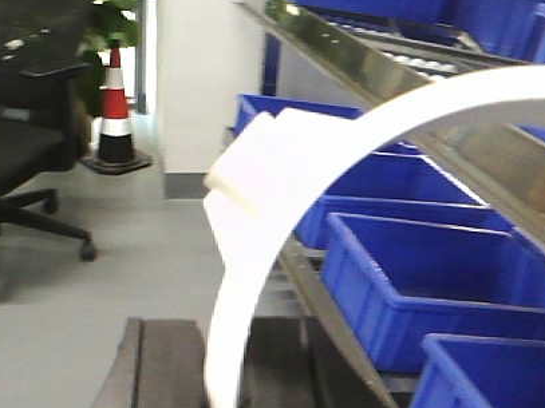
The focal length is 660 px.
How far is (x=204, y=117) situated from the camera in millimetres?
2515

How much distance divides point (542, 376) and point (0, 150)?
150.0 centimetres

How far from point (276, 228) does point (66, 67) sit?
6.366 feet

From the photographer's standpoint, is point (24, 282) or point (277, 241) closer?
point (277, 241)

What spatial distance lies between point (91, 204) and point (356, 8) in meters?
1.313

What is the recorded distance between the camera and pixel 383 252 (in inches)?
61.22

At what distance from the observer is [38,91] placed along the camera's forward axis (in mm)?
2153

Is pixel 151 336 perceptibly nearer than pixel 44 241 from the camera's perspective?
Yes

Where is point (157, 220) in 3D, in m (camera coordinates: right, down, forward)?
(-0.432, 0.060, 2.476)

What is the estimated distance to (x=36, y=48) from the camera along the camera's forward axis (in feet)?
6.945

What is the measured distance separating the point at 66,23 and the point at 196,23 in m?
0.478

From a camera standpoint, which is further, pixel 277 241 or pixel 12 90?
pixel 12 90

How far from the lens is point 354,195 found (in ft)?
6.583

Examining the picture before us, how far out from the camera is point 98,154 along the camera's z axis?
287.3 cm

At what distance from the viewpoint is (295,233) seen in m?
1.706

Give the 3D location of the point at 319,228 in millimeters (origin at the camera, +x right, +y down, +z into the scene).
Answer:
(113, 58, 1636)

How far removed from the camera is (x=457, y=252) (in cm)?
160.8
